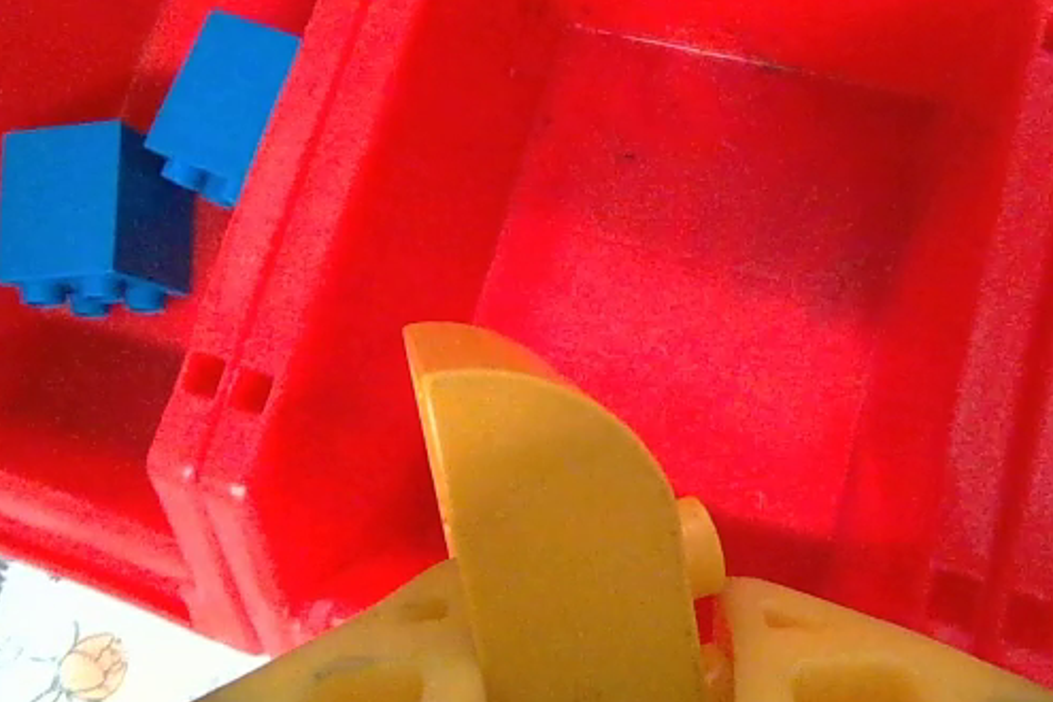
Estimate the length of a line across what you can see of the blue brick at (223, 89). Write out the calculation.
True size ~ 4.3 cm
Edge pixels: (185, 186), (250, 22)
Size in pixels = sqrt((250 - 185)**2 + (186 - 22)**2) = 176 px
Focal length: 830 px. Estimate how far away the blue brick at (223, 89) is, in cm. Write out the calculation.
Depth = focal length * true size / size in pixels = 830 * 4.3 / 176 = 20.3 cm
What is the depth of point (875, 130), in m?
0.207
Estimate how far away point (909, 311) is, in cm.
17.2
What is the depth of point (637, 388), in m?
0.202
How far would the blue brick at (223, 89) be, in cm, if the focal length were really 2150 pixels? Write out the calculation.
Depth = focal length * true size / size in pixels = 2150 * 4.3 / 176 = 52.5 cm
